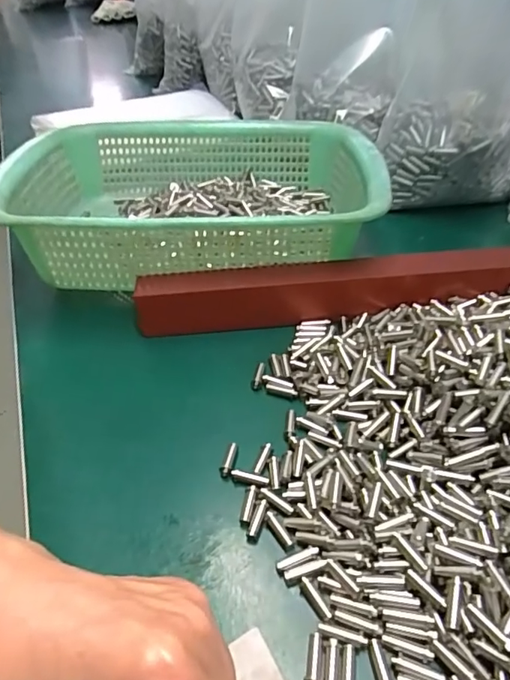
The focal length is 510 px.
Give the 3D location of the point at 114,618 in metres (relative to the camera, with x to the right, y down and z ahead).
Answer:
(-0.047, 0.093, 0.166)

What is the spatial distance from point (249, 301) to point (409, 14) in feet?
1.093

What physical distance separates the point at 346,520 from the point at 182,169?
40.5 centimetres

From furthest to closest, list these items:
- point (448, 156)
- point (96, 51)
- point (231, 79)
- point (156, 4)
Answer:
point (96, 51) > point (156, 4) > point (231, 79) > point (448, 156)

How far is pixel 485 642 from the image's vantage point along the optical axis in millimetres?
198

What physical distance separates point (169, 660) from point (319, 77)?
0.573 metres

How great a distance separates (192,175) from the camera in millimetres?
534

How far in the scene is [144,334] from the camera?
37.7cm

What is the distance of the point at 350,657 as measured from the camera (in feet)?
0.671

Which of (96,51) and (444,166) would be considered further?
(96,51)

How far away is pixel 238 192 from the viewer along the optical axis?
0.464m

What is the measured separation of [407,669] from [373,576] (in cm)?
3.8

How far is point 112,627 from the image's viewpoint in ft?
0.533

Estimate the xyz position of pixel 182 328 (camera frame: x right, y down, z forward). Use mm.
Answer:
(-53, -9, 376)

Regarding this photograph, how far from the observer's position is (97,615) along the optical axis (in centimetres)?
16.7

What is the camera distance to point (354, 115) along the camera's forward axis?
20.85 inches

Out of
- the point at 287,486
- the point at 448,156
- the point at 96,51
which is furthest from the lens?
the point at 96,51

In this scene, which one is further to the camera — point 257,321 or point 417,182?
point 417,182

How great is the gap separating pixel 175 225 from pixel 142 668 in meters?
0.262

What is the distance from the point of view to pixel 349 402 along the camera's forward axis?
1.015 feet

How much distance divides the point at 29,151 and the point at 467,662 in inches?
18.53

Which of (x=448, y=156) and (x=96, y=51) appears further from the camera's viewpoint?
(x=96, y=51)

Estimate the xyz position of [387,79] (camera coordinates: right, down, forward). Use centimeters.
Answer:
(13.8, -27.0, 54.0)
